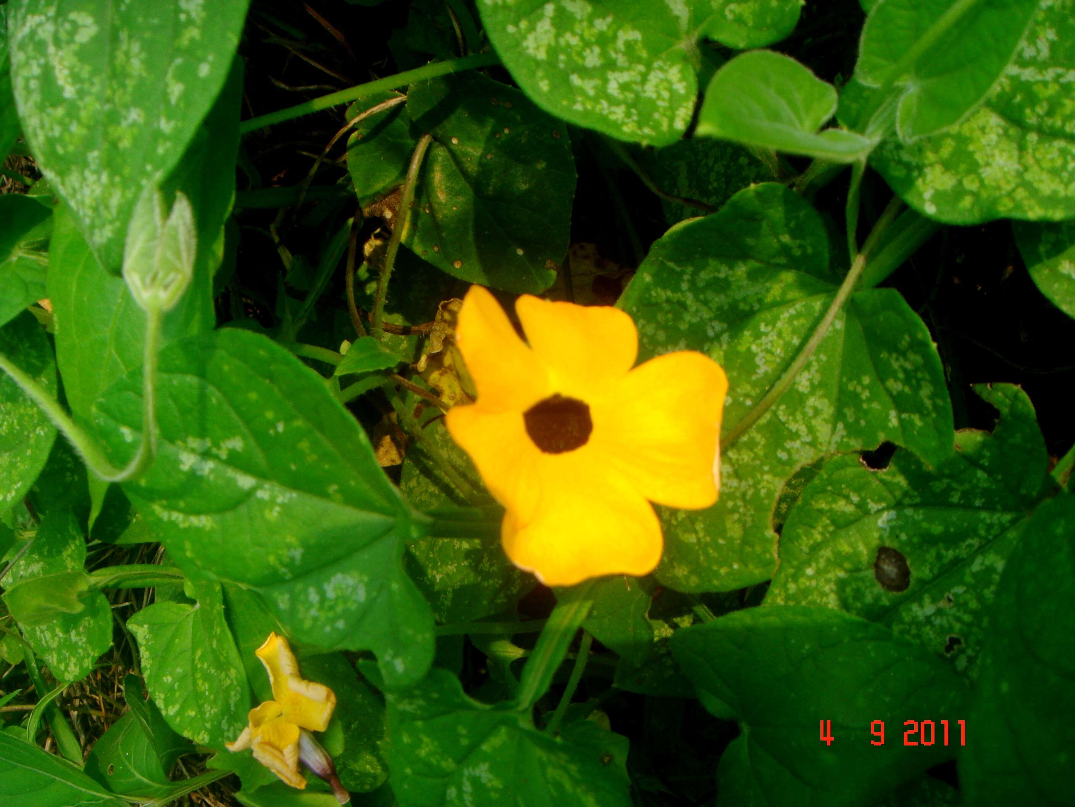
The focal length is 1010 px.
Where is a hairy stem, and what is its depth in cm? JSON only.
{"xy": [817, 331], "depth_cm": 15.7}
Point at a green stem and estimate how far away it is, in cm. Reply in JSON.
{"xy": [370, 89], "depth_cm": 17.4}
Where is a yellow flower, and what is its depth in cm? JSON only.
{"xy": [585, 435], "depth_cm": 14.6}
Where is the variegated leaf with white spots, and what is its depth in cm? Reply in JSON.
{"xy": [754, 339], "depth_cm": 15.9}
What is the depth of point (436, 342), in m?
0.197
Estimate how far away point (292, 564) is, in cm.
14.7
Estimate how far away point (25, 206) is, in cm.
17.8
